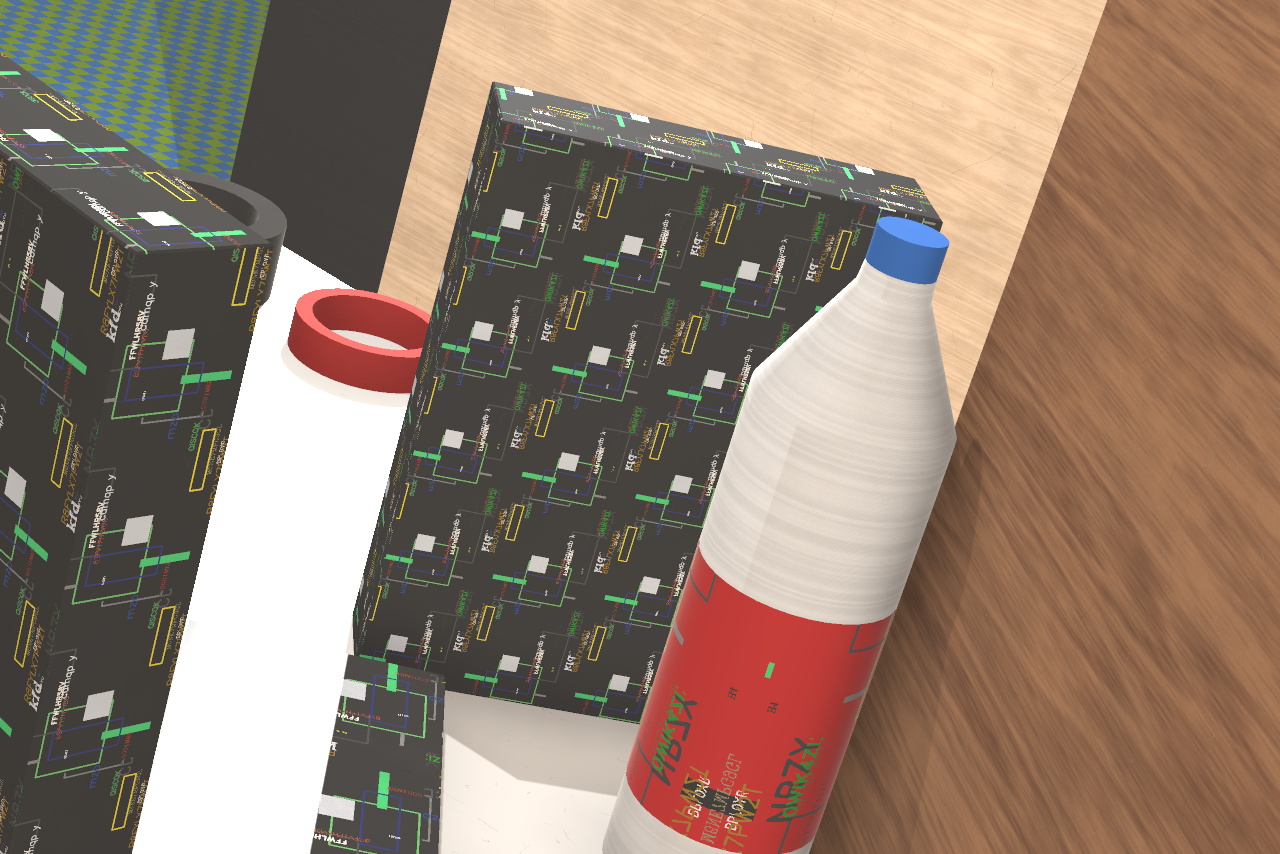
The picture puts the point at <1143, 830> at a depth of 33 inches.
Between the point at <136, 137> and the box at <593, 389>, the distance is 117 inches.
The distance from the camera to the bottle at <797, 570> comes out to 40 inches.
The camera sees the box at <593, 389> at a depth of 45 inches.
